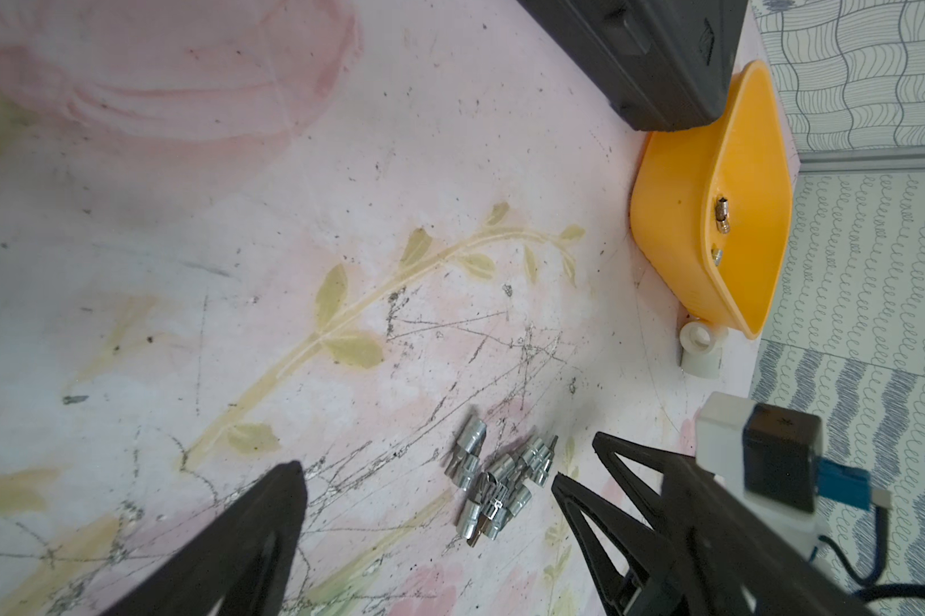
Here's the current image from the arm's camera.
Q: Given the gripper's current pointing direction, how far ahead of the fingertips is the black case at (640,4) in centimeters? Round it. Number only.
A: 15
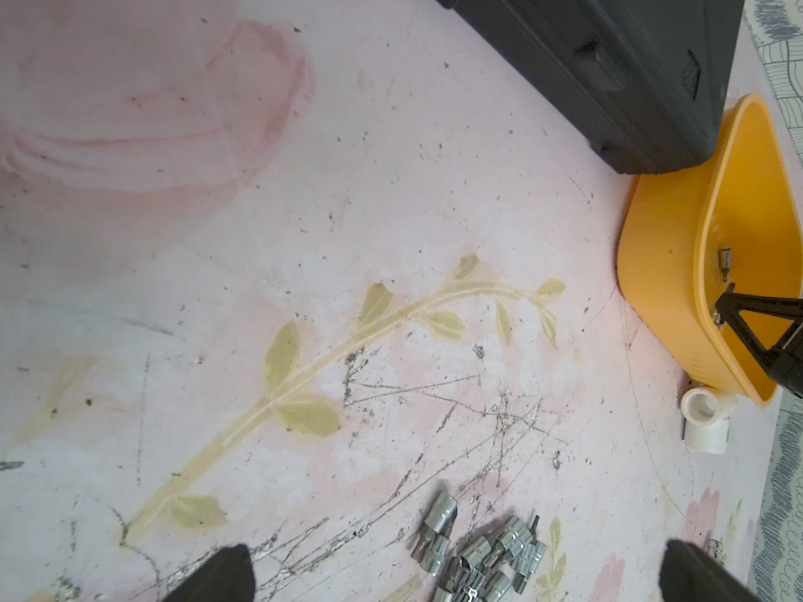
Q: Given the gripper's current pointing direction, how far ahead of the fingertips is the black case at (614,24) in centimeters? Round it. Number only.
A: 16
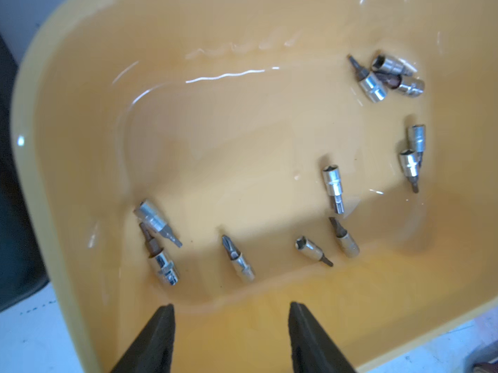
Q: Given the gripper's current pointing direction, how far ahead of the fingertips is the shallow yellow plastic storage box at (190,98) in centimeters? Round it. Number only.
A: 7
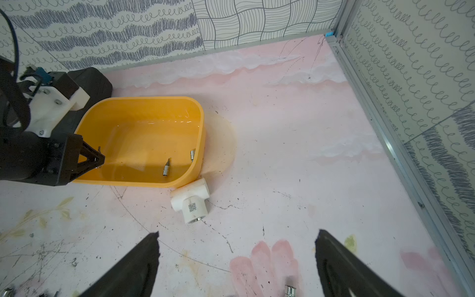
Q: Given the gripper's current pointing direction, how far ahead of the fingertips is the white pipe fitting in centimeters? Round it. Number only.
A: 14
